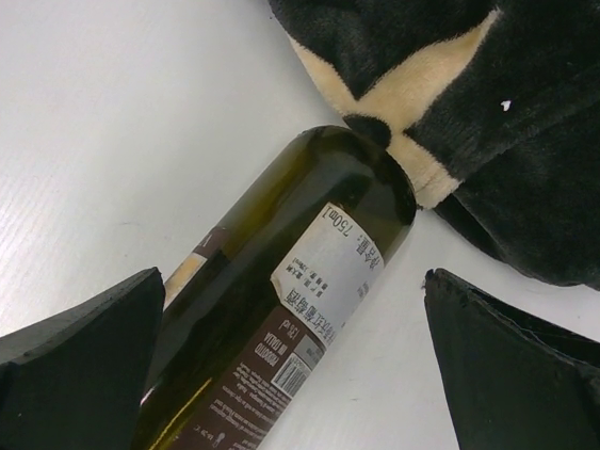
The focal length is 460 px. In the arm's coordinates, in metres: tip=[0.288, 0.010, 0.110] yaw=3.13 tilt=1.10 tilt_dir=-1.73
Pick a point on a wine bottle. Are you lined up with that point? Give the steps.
Wine bottle: at (270, 285)
Where the gripper would land if lowered vertically: (271, 284)
Gap right in the image: about 0.000 m
Gap up in the image: about 0.000 m
Image right, in the arm's axes = (cos(yaw), sin(yaw)) = (cos(3.13), sin(3.13)) = (-1.000, 0.012)
Image up, in the arm's axes = (-sin(yaw), cos(yaw)) = (-0.012, -1.000)
Move = gap right * image right + gap up * image up = 0.000 * (-1.000, 0.012) + 0.000 * (-0.012, -1.000) = (0.000, 0.000) m
Target = tip + move = (0.288, 0.010) + (0.000, 0.000) = (0.288, 0.010) m
Distance to move = sqrt(0.000^2 + 0.000^2) = 0.000 m
Lined up (within 0.02 m)? 0.000 < 0.02, so yes
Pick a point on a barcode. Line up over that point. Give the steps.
Barcode: at (294, 372)
Where the gripper would land if lowered vertically: (271, 284)
Gap right in the image: about 0.011 m
Gap up in the image: about -0.034 m
Image right, in the arm's axes = (cos(yaw), sin(yaw)) = (cos(3.13), sin(3.13)) = (-1.000, 0.012)
Image up, in the arm's axes = (-sin(yaw), cos(yaw)) = (-0.012, -1.000)
Move = gap right * image right + gap up * image up = 0.011 * (-1.000, 0.012) + (-0.034) * (-0.012, -1.000) = (-0.011, 0.034) m
Target = tip + move = (0.288, 0.010) + (-0.011, 0.034) = (0.277, 0.044) m
Distance to move = sqrt((-0.011)^2 + 0.034^2) = 0.036 m
Already lined up (within 0.02 m)? 0.036 >= 0.02, so no
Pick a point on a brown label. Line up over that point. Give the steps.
Brown label: at (213, 447)
Where the gripper would land if lowered vertically: (271, 284)
Gap right in the image: about -0.019 m
Gap up in the image: about -0.059 m
Image right, in the arm's axes = (cos(yaw), sin(yaw)) = (cos(3.13), sin(3.13)) = (-1.000, 0.012)
Image up, in the arm's axes = (-sin(yaw), cos(yaw)) = (-0.012, -1.000)
Move = gap right * image right + gap up * image up = -0.019 * (-1.000, 0.012) + (-0.059) * (-0.012, -1.000) = (0.020, 0.059) m
Target = tip + move = (0.288, 0.010) + (0.020, 0.059) = (0.308, 0.069) m
Distance to move = sqrt(0.020^2 + 0.059^2) = 0.062 m
Already lined up (within 0.02 m)? 0.062 >= 0.02, so no
